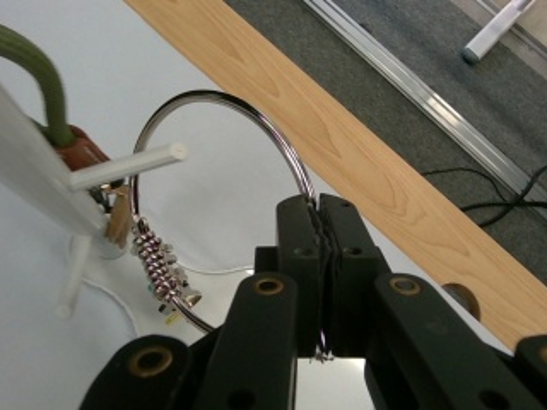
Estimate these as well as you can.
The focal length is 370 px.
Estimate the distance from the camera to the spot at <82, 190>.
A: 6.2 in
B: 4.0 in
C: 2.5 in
A
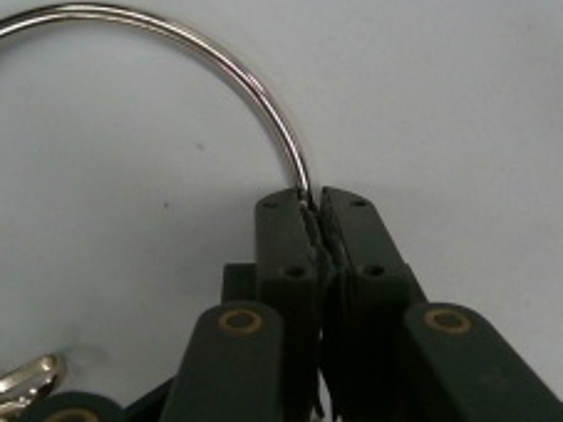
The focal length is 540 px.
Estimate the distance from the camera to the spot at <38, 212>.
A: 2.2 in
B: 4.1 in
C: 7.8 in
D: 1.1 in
B
